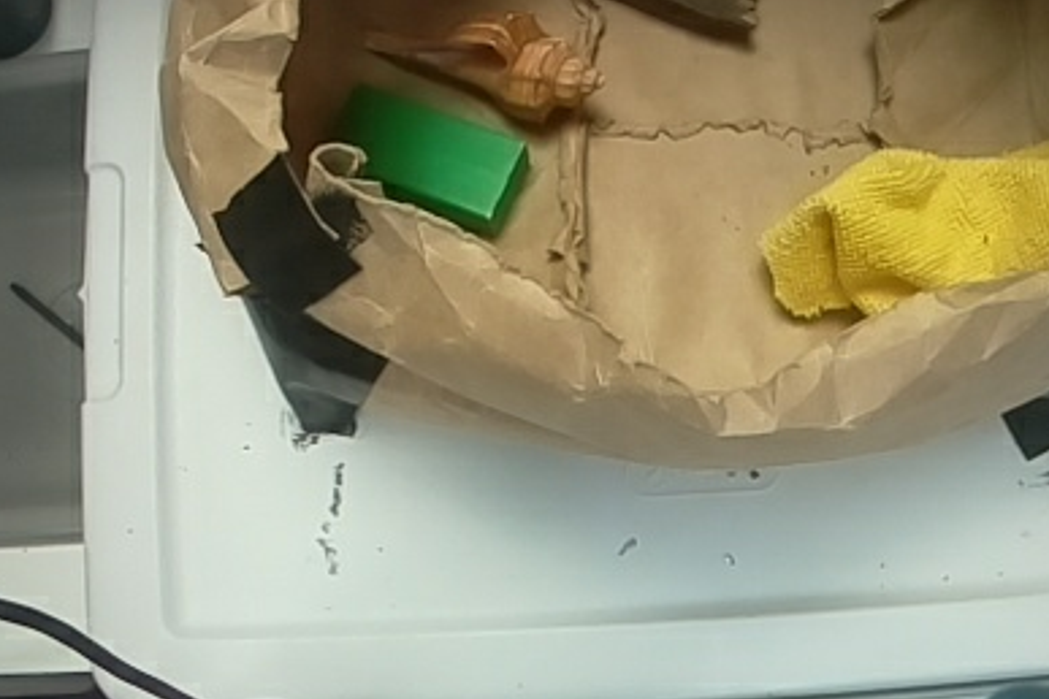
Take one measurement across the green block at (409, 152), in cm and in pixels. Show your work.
Real size ≈ 6.2 cm
Edges: (341, 128), (515, 190)
Size in the image = √((515 − 341)² + (190 − 128)²) = 185 px
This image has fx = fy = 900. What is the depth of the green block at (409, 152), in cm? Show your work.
Distance from the camera = focal length × real size ÷ size in the image = 900 × 6.2 ÷ 185 = 30.2 cm
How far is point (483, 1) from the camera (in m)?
0.30
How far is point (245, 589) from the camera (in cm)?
29.2
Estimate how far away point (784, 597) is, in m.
0.28
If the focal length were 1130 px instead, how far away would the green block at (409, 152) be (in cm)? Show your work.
Distance from the camera = focal length × real size ÷ size in the image = 1130 × 6.2 ÷ 185 = 37.9 cm
